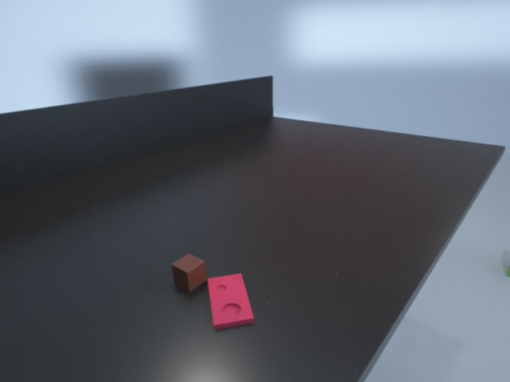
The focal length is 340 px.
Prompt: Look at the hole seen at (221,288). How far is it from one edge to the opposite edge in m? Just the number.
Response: 0.02

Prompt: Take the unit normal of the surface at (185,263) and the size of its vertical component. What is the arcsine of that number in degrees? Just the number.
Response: 90

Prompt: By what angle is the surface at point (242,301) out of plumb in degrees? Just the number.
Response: 89

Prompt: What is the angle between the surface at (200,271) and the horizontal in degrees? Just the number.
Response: 90

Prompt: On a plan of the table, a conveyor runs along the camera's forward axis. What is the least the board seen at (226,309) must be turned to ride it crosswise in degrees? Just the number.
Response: 78

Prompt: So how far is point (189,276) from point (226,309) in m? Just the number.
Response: 0.09

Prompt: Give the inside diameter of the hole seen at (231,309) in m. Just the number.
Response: 0.03

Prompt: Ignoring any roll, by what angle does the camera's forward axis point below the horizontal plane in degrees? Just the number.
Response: 23

